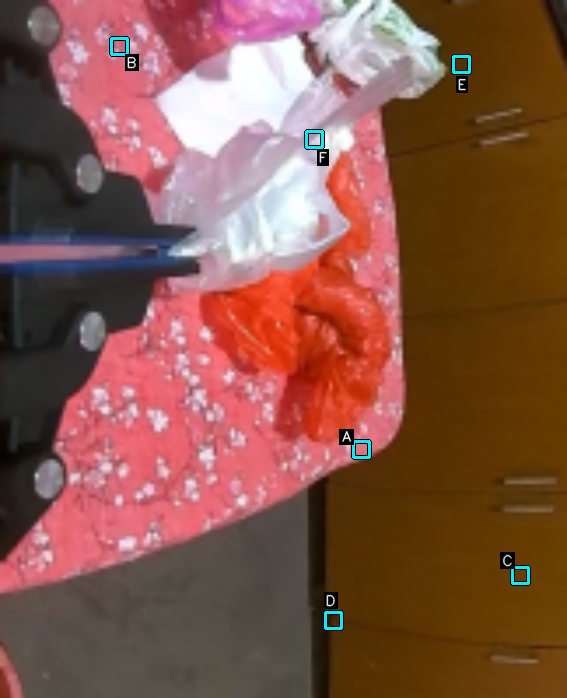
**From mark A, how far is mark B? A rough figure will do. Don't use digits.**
thirty-three centimetres

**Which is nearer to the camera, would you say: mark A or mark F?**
mark F

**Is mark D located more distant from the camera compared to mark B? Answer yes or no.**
yes

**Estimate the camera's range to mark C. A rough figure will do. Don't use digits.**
eighty-two centimetres

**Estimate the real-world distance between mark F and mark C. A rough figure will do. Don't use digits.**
ninety-nine centimetres

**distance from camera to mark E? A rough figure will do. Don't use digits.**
ninety centimetres

